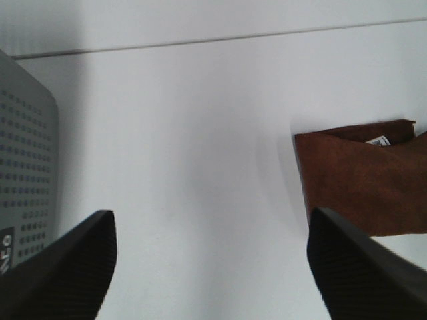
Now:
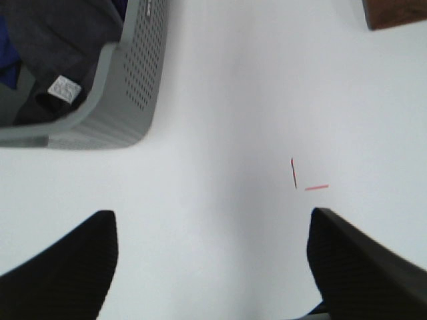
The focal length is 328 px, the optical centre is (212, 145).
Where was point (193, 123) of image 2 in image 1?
out of view
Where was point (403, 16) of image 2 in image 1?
hidden
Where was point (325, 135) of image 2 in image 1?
out of view
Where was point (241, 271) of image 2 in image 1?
out of view
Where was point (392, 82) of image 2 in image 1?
hidden
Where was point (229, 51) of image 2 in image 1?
[135, 262]
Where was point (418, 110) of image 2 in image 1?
out of view
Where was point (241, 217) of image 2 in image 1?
out of view
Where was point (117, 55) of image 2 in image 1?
out of view
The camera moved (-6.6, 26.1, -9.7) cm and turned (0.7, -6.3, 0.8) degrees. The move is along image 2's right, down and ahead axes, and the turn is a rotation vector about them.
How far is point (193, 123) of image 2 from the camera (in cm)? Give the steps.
In image 1: out of view, so can't triangulate
Estimated depth ≈ 44.3 cm
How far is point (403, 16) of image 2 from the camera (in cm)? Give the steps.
In image 1: hidden, so can't triangulate
Estimated depth ≈ 43.3 cm
